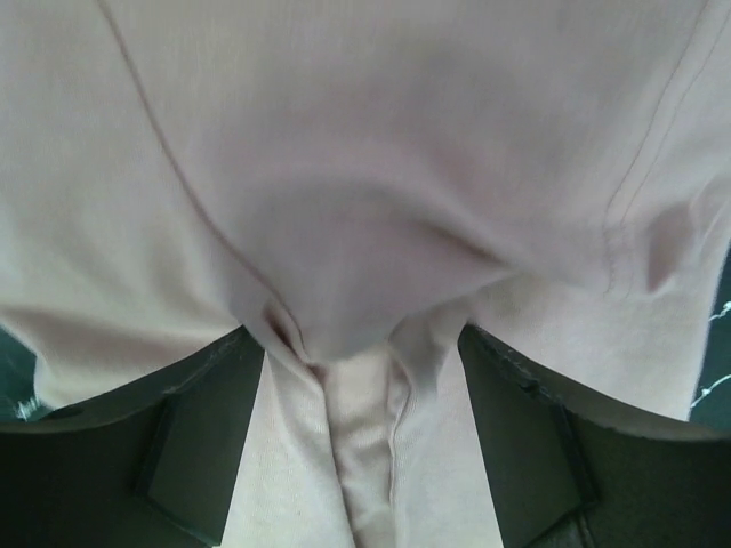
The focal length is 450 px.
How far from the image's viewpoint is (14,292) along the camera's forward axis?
0.140m

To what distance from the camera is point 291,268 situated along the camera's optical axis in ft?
0.454

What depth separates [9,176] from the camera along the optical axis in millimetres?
125

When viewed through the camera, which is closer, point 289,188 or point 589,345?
point 289,188

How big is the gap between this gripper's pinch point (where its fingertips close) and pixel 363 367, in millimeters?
13

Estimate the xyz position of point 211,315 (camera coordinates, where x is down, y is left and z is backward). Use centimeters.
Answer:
(1.2, 5.0, -14.2)

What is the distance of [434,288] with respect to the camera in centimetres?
13.6

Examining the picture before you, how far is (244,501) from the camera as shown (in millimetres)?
186

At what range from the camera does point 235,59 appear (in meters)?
0.113

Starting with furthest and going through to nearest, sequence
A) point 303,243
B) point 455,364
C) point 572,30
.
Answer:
point 455,364, point 303,243, point 572,30

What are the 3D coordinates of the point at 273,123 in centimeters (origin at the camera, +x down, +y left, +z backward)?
(-4.2, 2.5, -12.0)

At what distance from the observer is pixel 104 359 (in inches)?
5.92

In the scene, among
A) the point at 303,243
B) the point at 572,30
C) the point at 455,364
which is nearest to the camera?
the point at 572,30

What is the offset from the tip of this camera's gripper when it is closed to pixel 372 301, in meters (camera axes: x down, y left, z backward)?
(-0.012, -0.004, 0.011)

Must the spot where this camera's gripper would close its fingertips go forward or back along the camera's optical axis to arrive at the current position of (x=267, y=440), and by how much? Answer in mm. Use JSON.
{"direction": "forward", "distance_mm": 21}

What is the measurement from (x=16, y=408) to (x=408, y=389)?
147 mm

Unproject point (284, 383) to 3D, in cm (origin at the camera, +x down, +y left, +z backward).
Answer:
(3.7, 2.9, -15.8)

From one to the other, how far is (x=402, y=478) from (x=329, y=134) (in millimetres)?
135

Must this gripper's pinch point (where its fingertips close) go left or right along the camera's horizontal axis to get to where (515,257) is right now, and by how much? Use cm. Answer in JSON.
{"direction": "right", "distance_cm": 4.6}

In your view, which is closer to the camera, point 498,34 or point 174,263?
point 498,34

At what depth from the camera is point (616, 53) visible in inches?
4.42

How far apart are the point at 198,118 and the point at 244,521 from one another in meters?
0.166

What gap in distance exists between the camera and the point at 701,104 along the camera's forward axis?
117 mm

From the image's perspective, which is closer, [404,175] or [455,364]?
[404,175]

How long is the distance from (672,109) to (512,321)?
0.075 meters

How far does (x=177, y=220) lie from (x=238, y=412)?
0.059 metres

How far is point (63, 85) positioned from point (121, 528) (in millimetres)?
110
